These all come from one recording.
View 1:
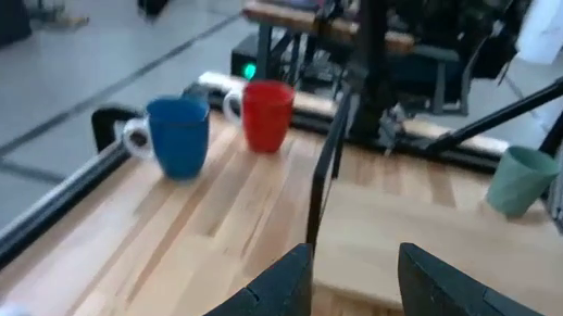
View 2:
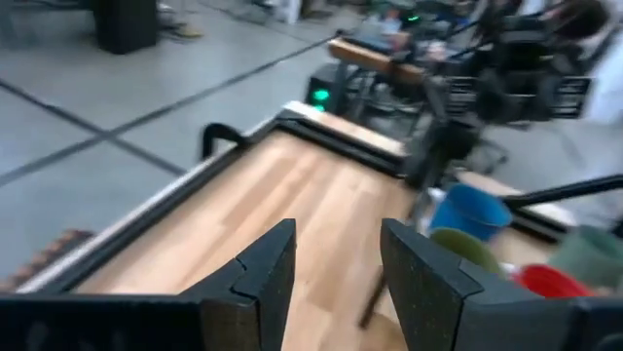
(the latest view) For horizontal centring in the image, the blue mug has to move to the left.
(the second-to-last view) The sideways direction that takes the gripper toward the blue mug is left.
